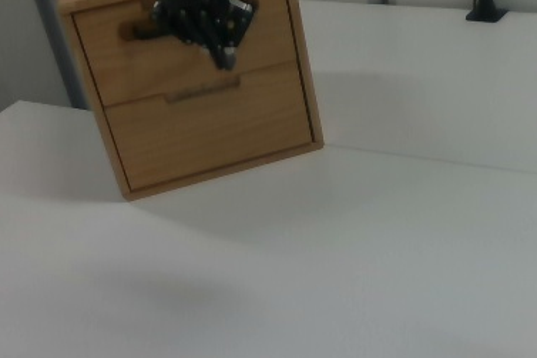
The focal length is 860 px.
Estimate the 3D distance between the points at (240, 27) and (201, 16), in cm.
4.4
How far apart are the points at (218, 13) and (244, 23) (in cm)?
3.1
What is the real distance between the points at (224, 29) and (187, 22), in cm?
4.9
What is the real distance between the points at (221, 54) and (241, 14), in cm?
8.0
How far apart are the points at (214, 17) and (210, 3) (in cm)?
2.1
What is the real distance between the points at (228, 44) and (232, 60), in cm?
2.7
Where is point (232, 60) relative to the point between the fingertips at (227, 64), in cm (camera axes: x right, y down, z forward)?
1.0, -0.2, -1.9
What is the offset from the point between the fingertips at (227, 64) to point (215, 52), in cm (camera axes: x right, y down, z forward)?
-1.0, -1.2, -2.5
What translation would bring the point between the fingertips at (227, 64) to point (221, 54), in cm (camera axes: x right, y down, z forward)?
-0.2, -0.7, -3.0
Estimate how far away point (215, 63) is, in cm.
104.5
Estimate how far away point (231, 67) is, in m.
1.05
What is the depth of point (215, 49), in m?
1.03
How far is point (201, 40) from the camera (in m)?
1.01
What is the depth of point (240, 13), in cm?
97.1
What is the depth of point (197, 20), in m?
0.99
